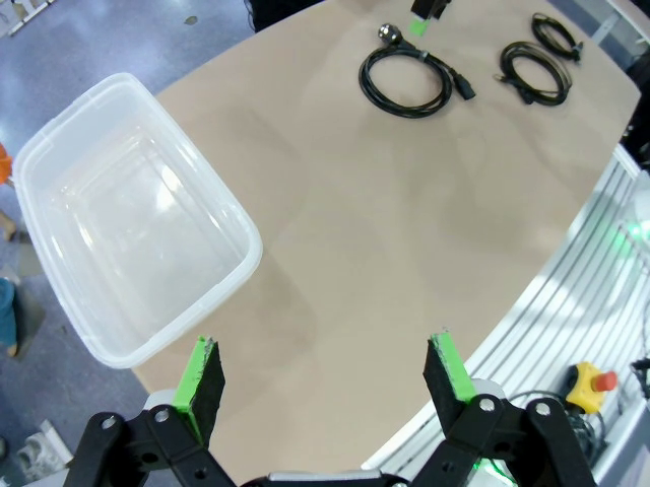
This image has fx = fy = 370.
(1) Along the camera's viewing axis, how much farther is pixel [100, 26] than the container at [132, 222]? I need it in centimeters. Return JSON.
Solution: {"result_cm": 127.8}
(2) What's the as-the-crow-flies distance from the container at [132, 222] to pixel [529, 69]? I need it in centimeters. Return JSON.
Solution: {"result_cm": 75.4}
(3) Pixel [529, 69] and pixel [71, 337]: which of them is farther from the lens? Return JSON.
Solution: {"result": "pixel [71, 337]"}
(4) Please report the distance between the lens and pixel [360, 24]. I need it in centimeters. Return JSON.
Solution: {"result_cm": 58.0}
